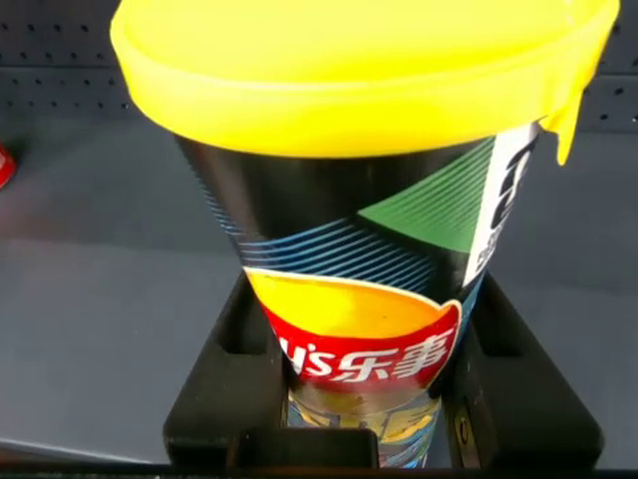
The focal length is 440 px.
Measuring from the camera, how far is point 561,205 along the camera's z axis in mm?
308

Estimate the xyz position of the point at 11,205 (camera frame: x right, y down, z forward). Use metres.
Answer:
(-0.243, -0.027, 0.344)

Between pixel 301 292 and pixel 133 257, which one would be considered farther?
pixel 133 257

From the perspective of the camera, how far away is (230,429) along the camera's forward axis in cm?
7.0

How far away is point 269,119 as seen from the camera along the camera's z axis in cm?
4.1

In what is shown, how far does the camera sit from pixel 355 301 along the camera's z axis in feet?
0.201

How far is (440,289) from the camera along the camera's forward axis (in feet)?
0.205

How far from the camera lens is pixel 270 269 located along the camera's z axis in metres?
0.061

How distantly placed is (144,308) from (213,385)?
21.9 cm

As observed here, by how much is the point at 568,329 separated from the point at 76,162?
391 millimetres

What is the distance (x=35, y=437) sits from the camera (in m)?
0.226

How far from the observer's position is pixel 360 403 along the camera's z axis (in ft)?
0.277

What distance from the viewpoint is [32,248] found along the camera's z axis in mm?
314

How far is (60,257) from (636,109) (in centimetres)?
44.3

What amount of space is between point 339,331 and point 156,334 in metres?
0.224

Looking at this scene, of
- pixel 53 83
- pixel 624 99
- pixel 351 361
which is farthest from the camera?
pixel 53 83

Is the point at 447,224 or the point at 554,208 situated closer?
the point at 447,224

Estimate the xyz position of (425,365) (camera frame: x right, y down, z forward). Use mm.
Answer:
(19, 23, 78)

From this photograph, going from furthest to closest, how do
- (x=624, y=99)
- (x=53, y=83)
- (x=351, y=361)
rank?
(x=53, y=83) > (x=624, y=99) > (x=351, y=361)

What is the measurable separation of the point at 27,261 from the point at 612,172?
0.431 m

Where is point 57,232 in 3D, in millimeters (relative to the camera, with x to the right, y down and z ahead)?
(-193, -5, 322)

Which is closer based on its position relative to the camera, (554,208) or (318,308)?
(318,308)

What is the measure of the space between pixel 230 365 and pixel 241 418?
12 millimetres
